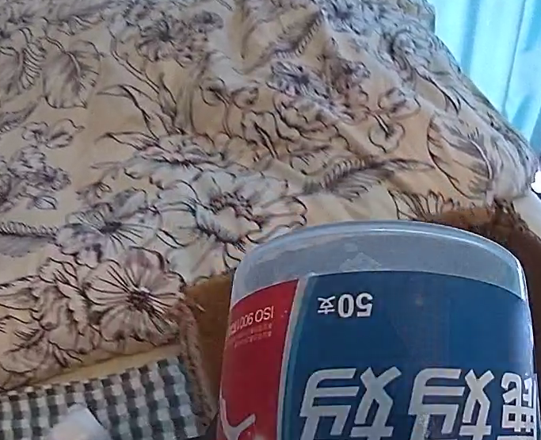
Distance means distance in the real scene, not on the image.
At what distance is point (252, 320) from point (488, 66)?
1552 millimetres

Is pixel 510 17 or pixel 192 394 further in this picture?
pixel 510 17

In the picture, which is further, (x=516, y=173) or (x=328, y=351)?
(x=516, y=173)

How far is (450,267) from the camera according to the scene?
71mm

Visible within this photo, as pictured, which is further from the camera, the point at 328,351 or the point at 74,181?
the point at 74,181

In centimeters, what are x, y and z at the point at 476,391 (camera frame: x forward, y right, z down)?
(6.1, 2.9, 2.4)

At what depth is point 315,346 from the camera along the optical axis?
2.68 inches

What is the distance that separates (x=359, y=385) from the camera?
0.063 meters

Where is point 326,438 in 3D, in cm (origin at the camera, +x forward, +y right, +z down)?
(6.1, 0.7, 2.9)

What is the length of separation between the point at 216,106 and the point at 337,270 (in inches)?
18.82

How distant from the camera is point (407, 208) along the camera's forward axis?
0.438 m

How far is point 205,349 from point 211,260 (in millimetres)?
177

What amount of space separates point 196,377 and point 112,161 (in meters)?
0.348

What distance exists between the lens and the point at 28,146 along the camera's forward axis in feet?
1.725

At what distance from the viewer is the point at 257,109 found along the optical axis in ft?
1.656

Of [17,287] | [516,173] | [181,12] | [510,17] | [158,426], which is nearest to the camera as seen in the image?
[158,426]

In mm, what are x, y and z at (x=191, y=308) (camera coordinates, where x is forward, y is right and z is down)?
(256, -43, 46)

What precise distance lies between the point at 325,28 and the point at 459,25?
37.53 inches

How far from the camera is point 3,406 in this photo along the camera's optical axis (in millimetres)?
370

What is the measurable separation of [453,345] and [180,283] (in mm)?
365

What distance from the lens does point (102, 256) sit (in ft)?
1.346

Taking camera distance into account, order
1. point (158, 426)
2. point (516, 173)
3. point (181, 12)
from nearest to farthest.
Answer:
point (158, 426) < point (516, 173) < point (181, 12)

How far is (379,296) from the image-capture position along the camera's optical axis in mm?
68
